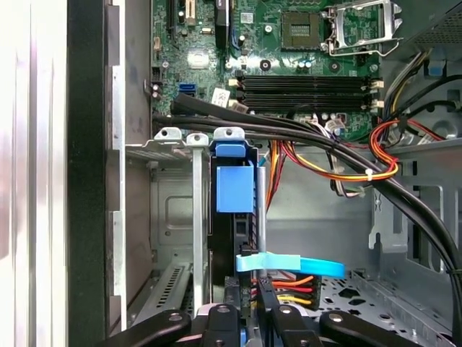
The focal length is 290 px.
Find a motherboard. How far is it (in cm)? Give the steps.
Location: (257, 50)
Endpoints: (152, 68), (378, 70)
Size in the image = √((378 − 152)² + (70 − 68)²) = 226 px
Physical size ≈ 24.2 cm
Depth = focal length × physical size / size in the image = 290 × 24.2 / 226 = 31.1 cm
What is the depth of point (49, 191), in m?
0.313
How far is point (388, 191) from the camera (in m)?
0.225
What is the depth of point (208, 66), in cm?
30.0
